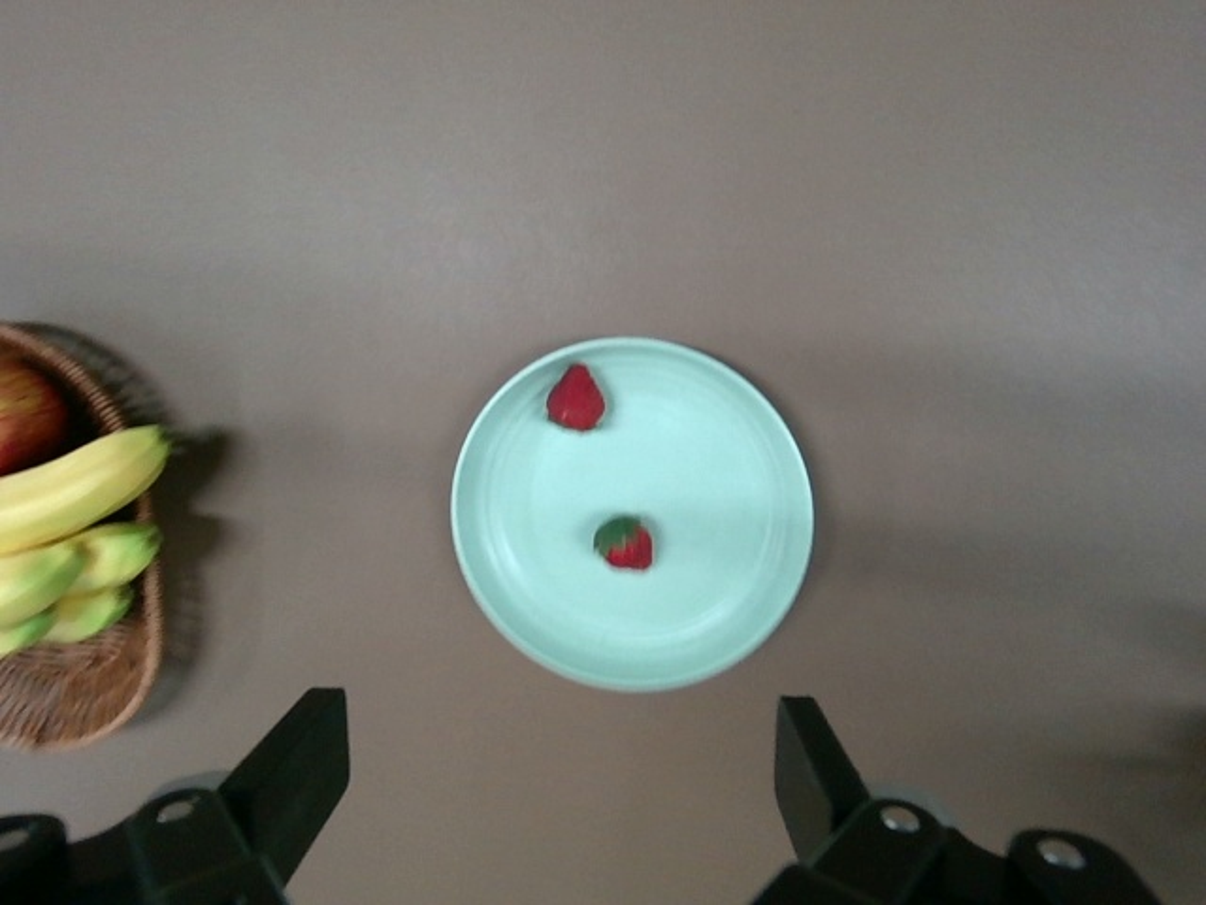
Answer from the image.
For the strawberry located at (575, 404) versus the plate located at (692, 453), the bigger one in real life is the plate.
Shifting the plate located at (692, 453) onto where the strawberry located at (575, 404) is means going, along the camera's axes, 64 millimeters to the left, 26 millimeters up and 24 millimeters back.
